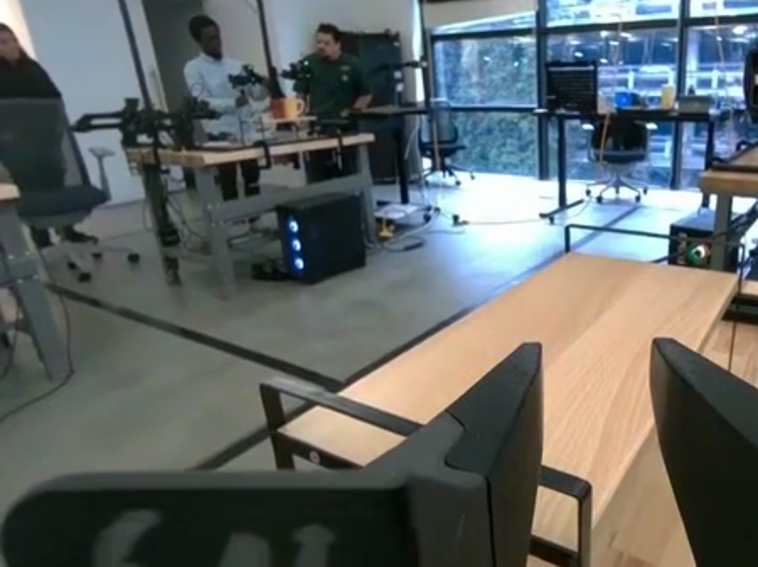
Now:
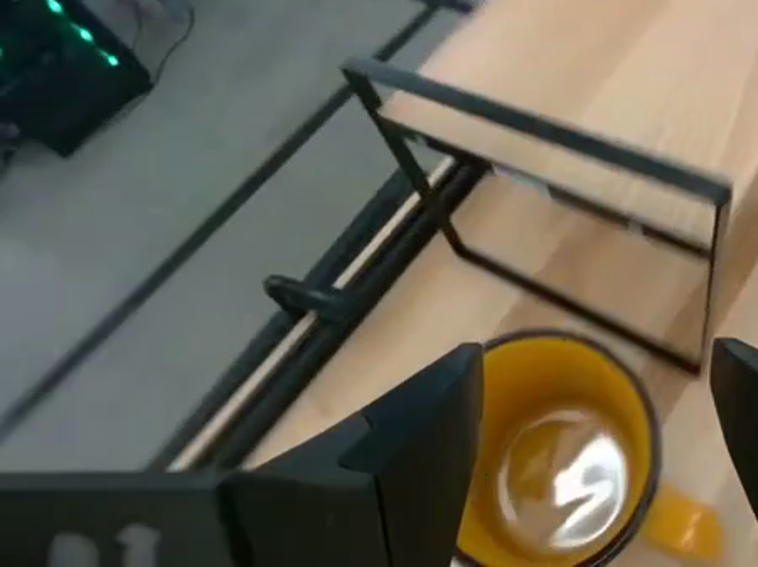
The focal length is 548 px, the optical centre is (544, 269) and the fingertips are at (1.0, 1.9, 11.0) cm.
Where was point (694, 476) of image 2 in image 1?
out of view
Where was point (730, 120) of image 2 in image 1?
[593, 448]
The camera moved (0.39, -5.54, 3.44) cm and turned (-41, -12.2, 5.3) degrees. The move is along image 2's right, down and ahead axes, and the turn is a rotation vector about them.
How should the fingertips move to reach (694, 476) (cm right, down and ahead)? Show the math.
In image 1: out of view, so can't triangulate
Depth ≈ 31.4 cm
Right of the camera ≈ 8.7 cm
Down from the camera ≈ 12.0 cm
Offset = (right, down, depth) − fingertips = (8.7, 12.0, 31.4) − (1.0, 1.9, 11.0) = (7.7, 10.1, 20.4) cm
Would the fingertips close on that exact spot? no
